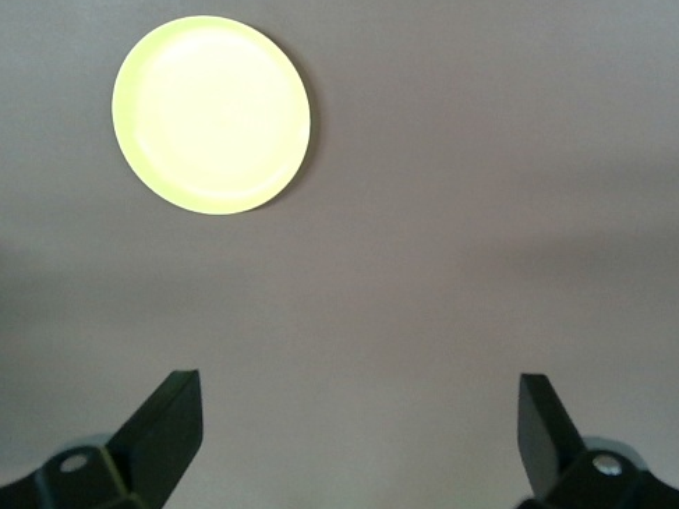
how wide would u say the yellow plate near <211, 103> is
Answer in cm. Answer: Just about 19 centimeters.
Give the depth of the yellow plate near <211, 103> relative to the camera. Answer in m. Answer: It's 0.52 meters away.
